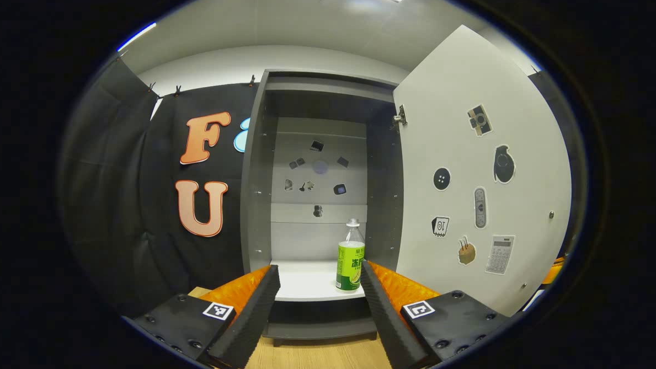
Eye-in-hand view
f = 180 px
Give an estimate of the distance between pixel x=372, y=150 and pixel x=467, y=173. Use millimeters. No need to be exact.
I'd say 427 millimeters.
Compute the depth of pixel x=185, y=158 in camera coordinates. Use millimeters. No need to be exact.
Pixel x=185, y=158 sits about 656 millimeters away.
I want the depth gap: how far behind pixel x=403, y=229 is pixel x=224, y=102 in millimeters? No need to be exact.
Around 345 millimeters, I think.
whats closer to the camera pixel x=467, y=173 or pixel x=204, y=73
It's pixel x=467, y=173.
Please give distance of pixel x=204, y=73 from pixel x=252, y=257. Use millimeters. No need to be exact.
approx 1346 millimeters
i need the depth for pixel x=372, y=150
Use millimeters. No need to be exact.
Approximately 629 millimeters.
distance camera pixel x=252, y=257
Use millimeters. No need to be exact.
Roughly 320 millimeters from the viewpoint.
